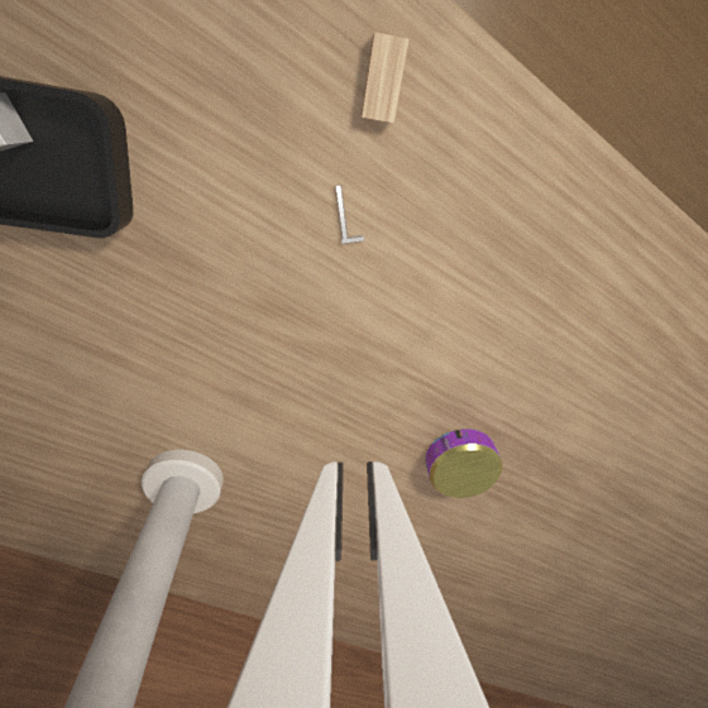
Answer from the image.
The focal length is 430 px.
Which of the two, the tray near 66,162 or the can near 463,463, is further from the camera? It's the can.
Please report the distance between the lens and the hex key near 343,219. 14.5 inches, roughly.
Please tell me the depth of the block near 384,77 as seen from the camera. Looks like 12.2 inches.
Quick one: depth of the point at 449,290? Somewhere near 16.2 inches.
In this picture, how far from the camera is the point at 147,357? About 17.0 inches.
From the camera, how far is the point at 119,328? Depth: 16.3 inches.
